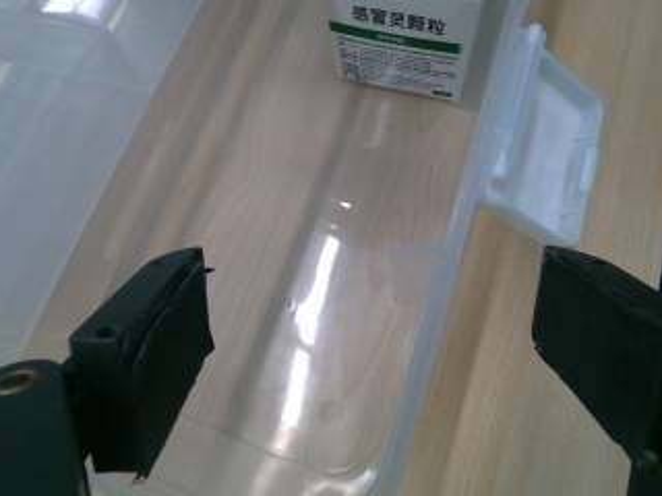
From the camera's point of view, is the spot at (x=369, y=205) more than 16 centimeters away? yes
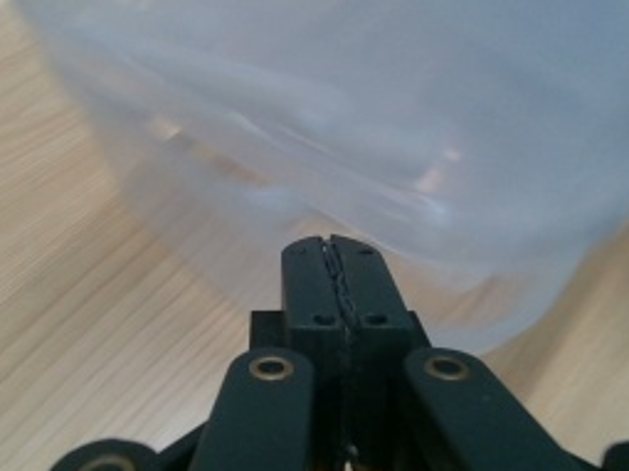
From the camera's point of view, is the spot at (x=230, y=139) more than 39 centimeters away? no
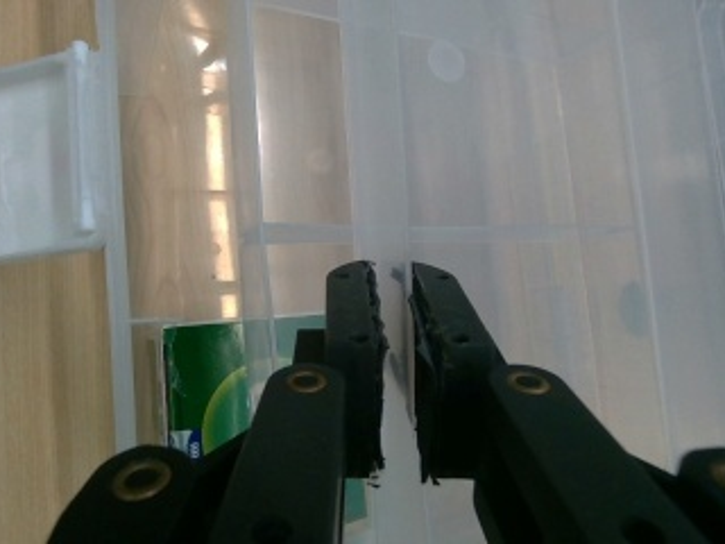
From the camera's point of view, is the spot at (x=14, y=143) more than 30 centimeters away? no
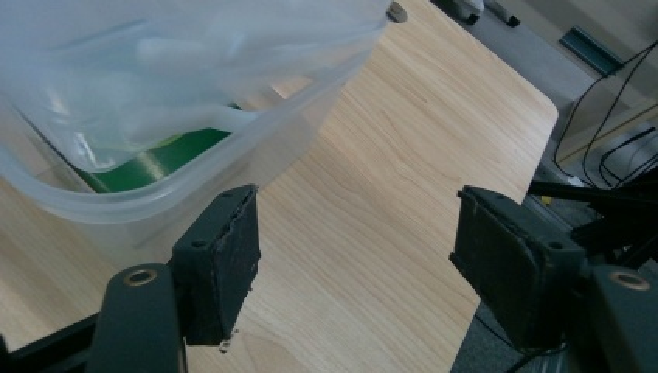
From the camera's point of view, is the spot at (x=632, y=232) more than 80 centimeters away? yes
